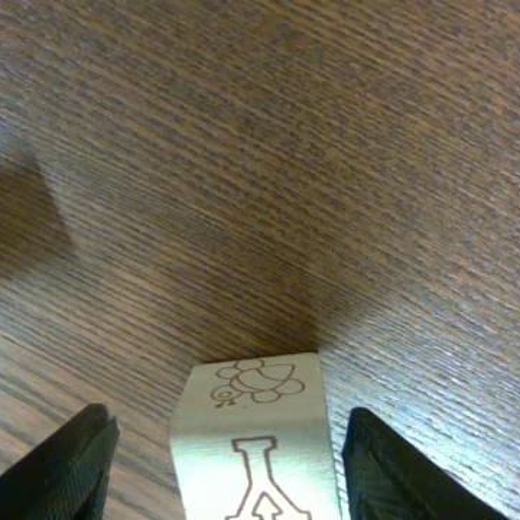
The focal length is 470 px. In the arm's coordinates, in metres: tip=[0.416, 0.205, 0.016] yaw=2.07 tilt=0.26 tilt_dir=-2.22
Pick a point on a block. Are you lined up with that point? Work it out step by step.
Block: pixel (250, 442)
Where the gripper would land: (224, 430)
Gap right in the picture ~ 0.006 m
Gap up in the picture ~ 0.002 m
Picture right, in the arm's axes = (cos(yaw), sin(yaw)) = (cos(2.07), sin(2.07)) = (-0.479, 0.878)
Picture up, in the arm's axes = (-sin(yaw), cos(yaw)) = (-0.878, -0.479)
Move = gap right * picture right + gap up * picture up = 0.006 * (-0.479, 0.878) + 0.002 * (-0.878, -0.479) = (-0.005, 0.004) m
Target = tip + move = (0.416, 0.205) + (-0.005, 0.004) = (0.411, 0.209) m
Length of the move = sqrt((-0.005)**2 + 0.004**2) = 0.006 m
Lined up (within 0.02 m)? 0.006 < 0.02, so yes
